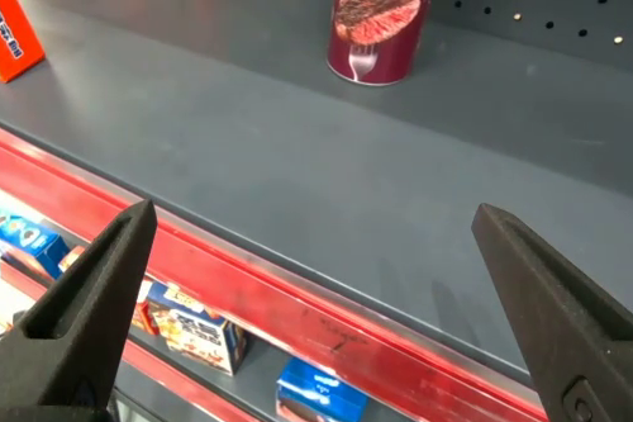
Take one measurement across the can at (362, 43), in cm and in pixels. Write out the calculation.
Physical span ≈ 6.6 cm
Edge pixels: (329, 43), (418, 43)
Span in pixels = 418 − 329 = 89 px
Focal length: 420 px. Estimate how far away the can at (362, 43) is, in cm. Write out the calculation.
Depth = focal length × physical span / span in pixels = 420 × 6.6 / 89 = 31.1 cm
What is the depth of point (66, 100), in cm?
29.8
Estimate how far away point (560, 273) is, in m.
0.093
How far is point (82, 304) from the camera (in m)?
0.084
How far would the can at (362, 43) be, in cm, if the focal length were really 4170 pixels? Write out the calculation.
Depth = focal length × physical span / span in pixels = 4170 × 6.6 / 89 = 309.2 cm
